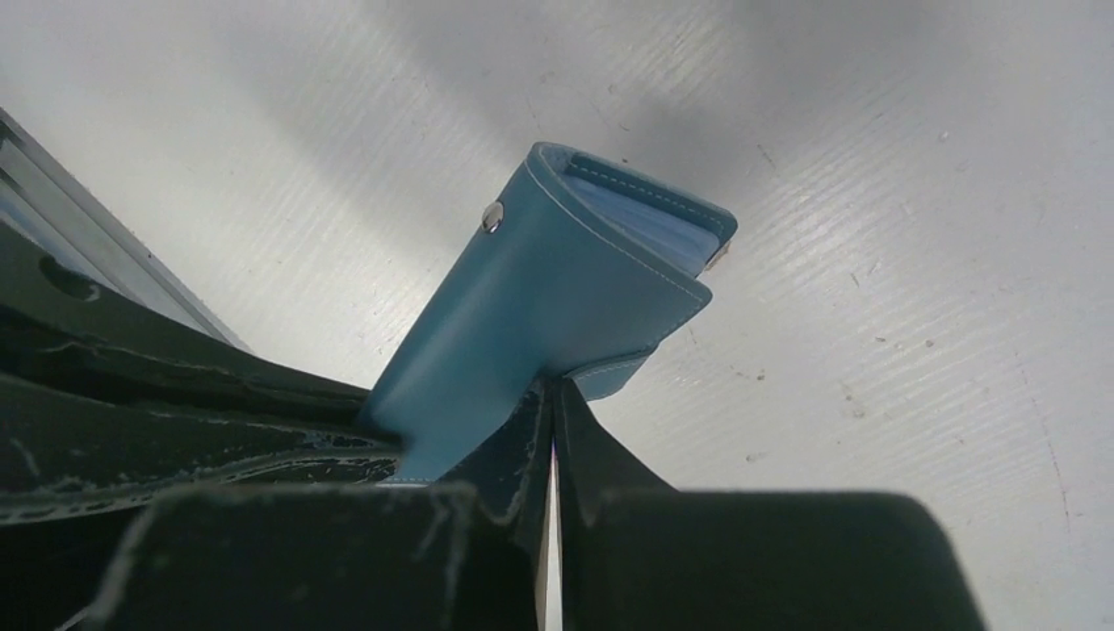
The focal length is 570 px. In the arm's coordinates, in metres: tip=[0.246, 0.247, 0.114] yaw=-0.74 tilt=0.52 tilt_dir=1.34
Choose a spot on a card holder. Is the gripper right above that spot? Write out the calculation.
Card holder: at (570, 288)
Spot straight below the gripper: (615, 266)
Gap right in the picture ~ 0.009 m (measured in the arm's xy plane; from this camera angle, the point appears left of the landing spot)
Gap up in the picture ~ 0.034 m (measured in the arm's xy plane; from this camera angle, the point appears below the landing spot)
Picture right, in the arm's axes = (cos(yaw), sin(yaw)) = (cos(-0.74), sin(-0.74)) = (0.738, -0.674)
Picture up, in the arm's axes = (-sin(yaw), cos(yaw)) = (0.674, 0.738)
Move = gap right * picture right + gap up * picture up = 0.009 * (0.738, -0.674) + 0.034 * (0.674, 0.738) = (0.030, 0.019) m
New position = tip + move = (0.246, 0.247) + (0.030, 0.019) = (0.276, 0.266) m
Distance to move = sqrt(0.030**2 + 0.019**2) = 0.036 m
Lined up (within 0.02 m)? 0.036 >= 0.02, so no
